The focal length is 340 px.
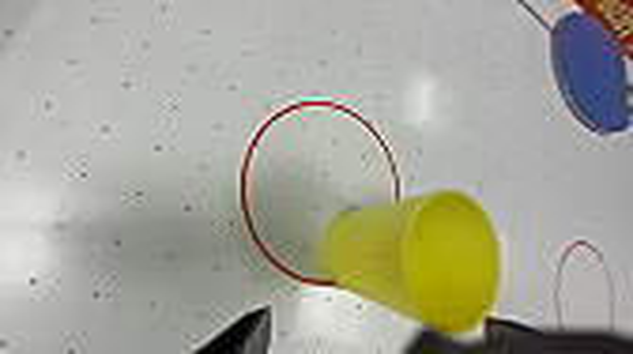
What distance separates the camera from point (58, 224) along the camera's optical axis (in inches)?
6.38

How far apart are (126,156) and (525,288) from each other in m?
0.358

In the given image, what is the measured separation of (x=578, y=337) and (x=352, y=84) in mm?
221

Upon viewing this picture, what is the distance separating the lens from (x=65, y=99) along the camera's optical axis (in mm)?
169

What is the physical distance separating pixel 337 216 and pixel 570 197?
31.8cm

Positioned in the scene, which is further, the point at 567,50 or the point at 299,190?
the point at 567,50

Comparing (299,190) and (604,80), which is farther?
(604,80)

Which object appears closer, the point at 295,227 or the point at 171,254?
the point at 171,254

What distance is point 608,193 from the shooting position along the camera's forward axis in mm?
440

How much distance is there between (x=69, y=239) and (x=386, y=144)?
20.8 cm

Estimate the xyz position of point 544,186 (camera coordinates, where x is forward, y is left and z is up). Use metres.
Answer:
(0.370, -0.247, -0.010)

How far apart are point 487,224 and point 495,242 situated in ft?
0.039

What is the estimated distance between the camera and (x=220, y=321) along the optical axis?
7.56 inches

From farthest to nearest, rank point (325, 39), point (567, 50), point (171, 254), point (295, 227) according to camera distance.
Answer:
point (567, 50), point (325, 39), point (295, 227), point (171, 254)

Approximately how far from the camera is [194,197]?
193 mm

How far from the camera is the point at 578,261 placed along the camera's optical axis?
0.383m

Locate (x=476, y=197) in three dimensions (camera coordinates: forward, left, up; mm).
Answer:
(313, -147, -19)

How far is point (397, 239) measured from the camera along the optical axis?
161 millimetres

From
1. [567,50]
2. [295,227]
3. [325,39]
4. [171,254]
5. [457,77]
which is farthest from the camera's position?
[567,50]

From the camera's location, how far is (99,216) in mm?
171

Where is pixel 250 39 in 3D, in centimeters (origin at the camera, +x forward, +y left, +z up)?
(22.3, 4.3, 9.0)

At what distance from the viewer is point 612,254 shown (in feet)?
1.388

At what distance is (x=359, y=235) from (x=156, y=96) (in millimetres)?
137
